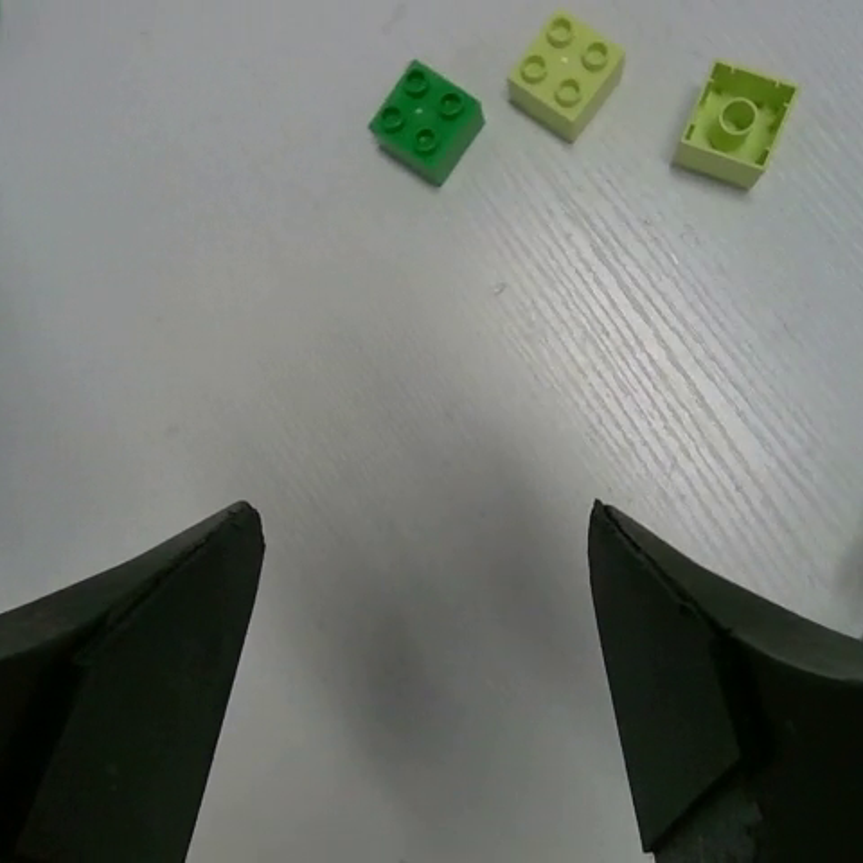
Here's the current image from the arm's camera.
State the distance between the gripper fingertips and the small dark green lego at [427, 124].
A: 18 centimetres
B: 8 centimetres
A

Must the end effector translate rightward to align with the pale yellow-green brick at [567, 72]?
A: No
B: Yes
B

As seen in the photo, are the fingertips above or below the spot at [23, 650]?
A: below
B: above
B

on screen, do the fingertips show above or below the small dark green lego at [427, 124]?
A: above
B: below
B

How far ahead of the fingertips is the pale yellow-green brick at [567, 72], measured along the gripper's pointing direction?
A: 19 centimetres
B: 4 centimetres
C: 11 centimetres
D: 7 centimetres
A

